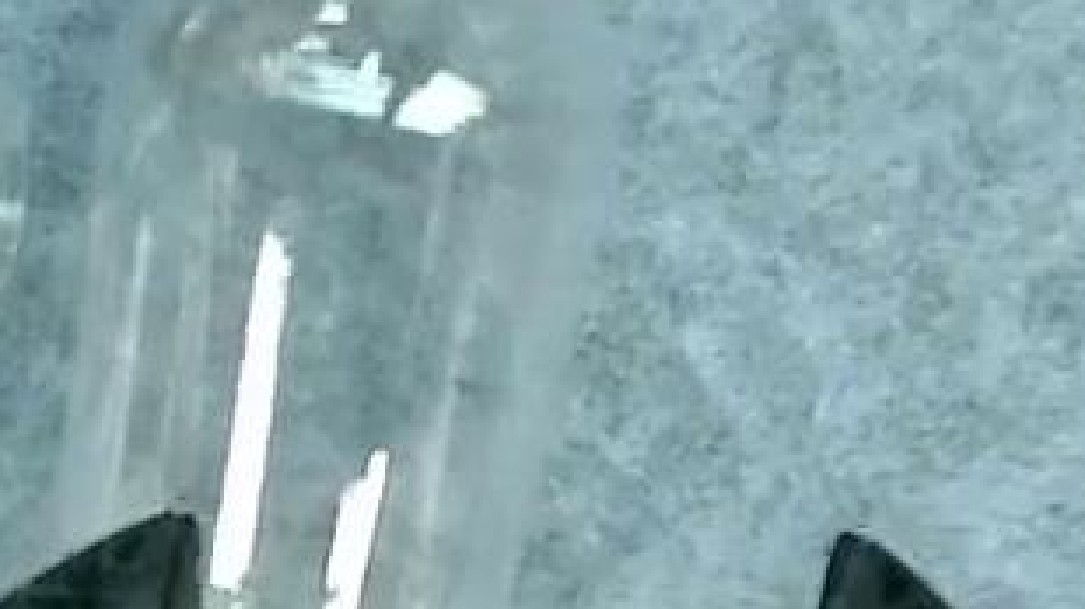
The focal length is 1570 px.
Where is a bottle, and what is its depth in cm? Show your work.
Pixel: (348, 162)
Edge pixels: (83, 333), (556, 412)
Size in the image = √((556 - 83)² + (412 - 333)²) = 480 px
Actual size ≈ 4.8 cm
Depth = focal length · actual size / size in the image = 1570 · 4.8 / 480 = 15.7 cm
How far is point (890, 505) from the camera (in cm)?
16.4
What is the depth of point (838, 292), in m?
0.16
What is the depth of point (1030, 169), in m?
0.15
